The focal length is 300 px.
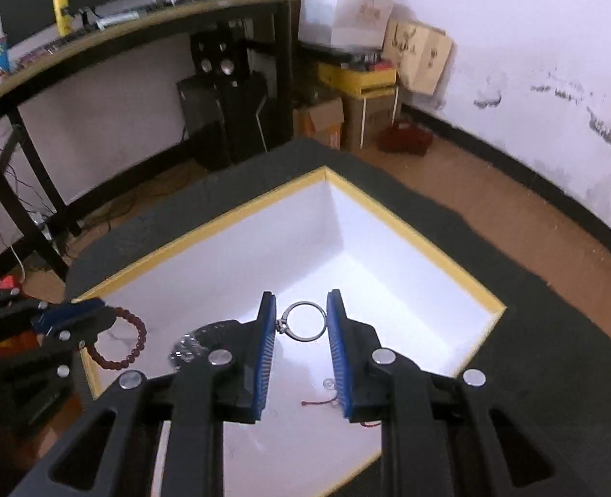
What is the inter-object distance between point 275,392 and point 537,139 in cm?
149.4

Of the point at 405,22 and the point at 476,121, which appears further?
the point at 476,121

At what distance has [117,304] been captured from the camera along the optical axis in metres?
0.26

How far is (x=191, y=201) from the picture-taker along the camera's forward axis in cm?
46.2

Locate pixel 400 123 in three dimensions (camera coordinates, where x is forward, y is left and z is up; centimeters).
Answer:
(135.6, -48.6, 62.7)

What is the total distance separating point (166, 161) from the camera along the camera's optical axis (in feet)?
4.08

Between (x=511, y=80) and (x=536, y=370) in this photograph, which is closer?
(x=536, y=370)

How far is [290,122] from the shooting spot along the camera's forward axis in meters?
0.95

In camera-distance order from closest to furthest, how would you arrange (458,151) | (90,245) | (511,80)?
(90,245), (511,80), (458,151)

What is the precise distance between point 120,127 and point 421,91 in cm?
139.9

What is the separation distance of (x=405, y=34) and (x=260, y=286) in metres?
1.40

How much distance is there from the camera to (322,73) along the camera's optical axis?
118.0 cm

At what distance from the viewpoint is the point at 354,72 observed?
102.8 cm

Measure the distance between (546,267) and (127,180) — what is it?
72.48 inches

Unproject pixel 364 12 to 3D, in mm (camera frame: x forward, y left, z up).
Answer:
(946, -258, 992)

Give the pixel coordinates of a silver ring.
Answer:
[306,322]

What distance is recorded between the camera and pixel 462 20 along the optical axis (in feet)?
3.06

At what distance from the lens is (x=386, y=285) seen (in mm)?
341
